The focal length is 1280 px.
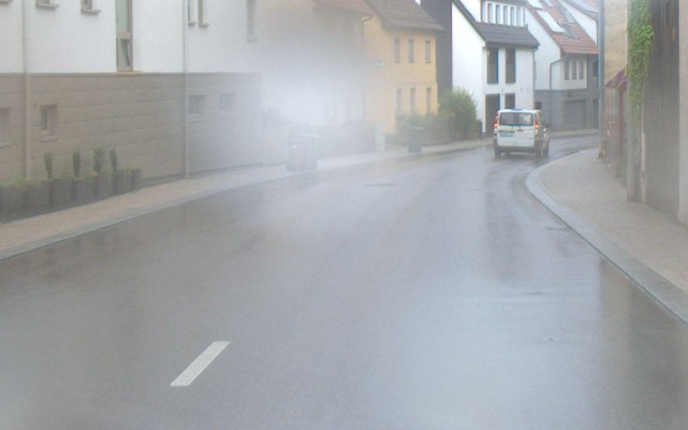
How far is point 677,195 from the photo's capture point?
19624 mm

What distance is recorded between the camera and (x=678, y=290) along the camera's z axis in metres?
11.5

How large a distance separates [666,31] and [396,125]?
43601mm

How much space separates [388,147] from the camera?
190ft

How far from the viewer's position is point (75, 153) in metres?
26.6

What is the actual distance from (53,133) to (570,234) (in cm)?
1221

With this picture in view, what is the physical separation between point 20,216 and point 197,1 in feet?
46.0

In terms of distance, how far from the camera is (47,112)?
2603cm

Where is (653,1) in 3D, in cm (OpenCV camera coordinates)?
(528, -345, 2139)

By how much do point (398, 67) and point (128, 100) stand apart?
35871mm

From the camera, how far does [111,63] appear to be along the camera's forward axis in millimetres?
28519

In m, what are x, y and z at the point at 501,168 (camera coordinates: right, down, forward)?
(6.18, -1.69, 49.98)

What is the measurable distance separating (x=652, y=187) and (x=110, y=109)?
40.8 ft

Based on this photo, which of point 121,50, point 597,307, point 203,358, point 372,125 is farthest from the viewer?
point 372,125

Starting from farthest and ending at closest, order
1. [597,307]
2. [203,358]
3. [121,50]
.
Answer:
[121,50]
[597,307]
[203,358]

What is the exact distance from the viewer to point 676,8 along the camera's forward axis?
1921 centimetres

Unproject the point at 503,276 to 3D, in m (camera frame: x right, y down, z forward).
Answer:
(1.60, 0.59, 12.88)

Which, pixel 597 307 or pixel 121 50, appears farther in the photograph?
pixel 121 50

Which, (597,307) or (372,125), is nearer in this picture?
(597,307)

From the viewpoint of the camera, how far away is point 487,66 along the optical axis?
78.2 m

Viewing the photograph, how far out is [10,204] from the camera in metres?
22.8

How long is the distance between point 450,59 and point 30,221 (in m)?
59.5

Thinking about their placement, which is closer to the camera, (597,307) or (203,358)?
(203,358)
